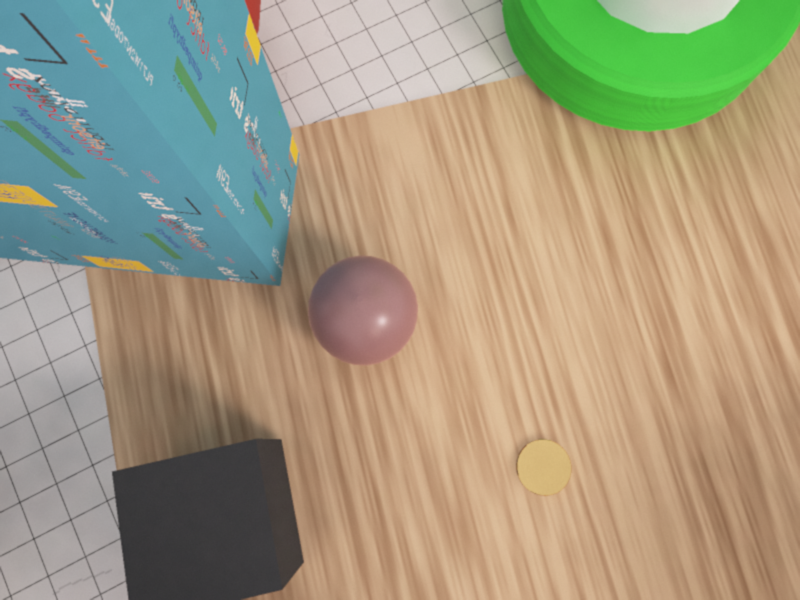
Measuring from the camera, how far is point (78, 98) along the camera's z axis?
0.392ft

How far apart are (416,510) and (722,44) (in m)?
0.207

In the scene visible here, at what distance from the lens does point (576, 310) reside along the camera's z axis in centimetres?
26.0

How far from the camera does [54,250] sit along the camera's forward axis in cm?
24.1

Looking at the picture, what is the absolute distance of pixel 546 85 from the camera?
0.270 m

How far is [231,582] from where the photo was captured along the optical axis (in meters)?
0.197

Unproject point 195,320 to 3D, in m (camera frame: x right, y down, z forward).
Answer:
(-0.080, 0.008, 0.259)

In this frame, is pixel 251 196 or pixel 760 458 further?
pixel 760 458

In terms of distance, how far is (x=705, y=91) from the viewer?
244 millimetres

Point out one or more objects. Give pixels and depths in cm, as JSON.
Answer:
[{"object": "ball", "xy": [363, 310], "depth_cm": 22.0}]

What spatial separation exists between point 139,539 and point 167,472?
0.068 feet

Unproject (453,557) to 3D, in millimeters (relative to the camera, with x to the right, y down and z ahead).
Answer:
(20, 94, 241)

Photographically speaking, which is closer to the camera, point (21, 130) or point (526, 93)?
point (21, 130)

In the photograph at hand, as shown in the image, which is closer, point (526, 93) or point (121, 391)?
point (121, 391)

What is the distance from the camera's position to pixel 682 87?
243mm

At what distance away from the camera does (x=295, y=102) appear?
0.917 ft

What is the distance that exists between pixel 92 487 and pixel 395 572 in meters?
0.117

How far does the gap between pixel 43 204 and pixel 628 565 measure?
0.228 metres
